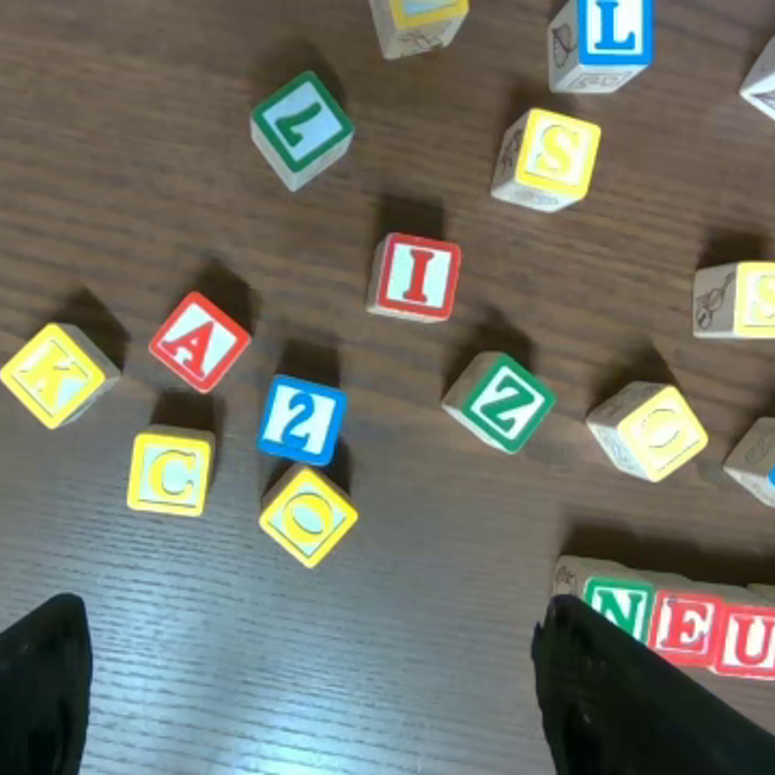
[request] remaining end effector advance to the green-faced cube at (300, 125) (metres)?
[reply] Approx. 0.214 m.
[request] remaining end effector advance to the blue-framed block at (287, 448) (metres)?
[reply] Approx. 0.165 m.
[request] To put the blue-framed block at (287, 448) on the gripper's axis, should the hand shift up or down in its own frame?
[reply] Down.
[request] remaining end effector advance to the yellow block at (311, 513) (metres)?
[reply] Approx. 0.156 m.
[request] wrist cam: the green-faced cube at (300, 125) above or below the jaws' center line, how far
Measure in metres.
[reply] 0.045 m up.
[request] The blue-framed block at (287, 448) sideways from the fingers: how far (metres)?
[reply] 0.008 m to the left.
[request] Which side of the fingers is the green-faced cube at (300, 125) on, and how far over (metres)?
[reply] 0.003 m to the left.
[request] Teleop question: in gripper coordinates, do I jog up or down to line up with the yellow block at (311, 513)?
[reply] Down.
